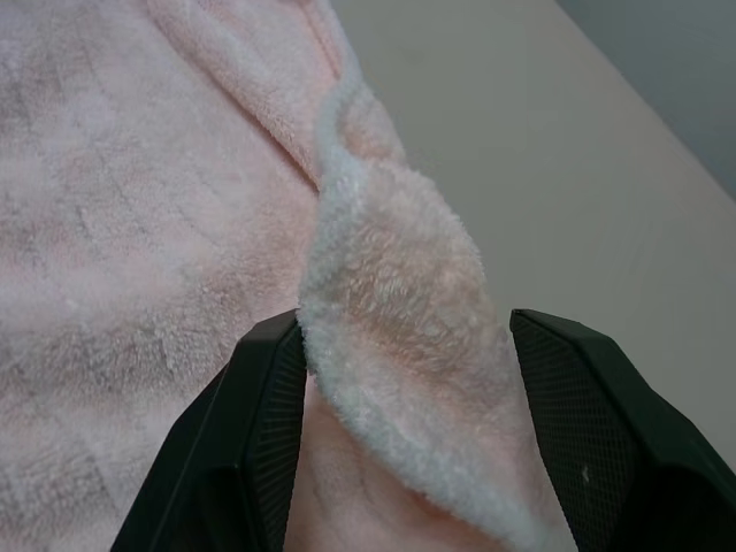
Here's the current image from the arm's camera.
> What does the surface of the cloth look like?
It looks soft and fluffy, with a short fuzzy pile.
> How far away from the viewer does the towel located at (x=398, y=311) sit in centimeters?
8.8 cm
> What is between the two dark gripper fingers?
A fold of pink fabric
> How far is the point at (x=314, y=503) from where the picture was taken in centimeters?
8.9 cm
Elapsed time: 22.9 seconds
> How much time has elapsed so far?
The elapsed time is 22.9 seconds.
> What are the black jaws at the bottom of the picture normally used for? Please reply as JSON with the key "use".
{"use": "gripping and holding objects"}
